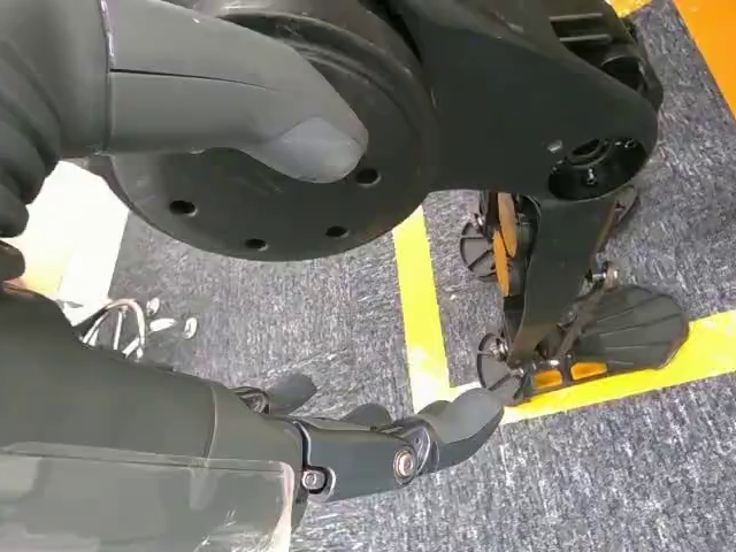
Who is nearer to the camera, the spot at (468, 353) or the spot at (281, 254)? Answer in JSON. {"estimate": "spot at (281, 254)"}
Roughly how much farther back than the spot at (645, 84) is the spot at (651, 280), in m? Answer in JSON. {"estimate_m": 0.377}
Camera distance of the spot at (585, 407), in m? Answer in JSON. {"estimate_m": 0.615}
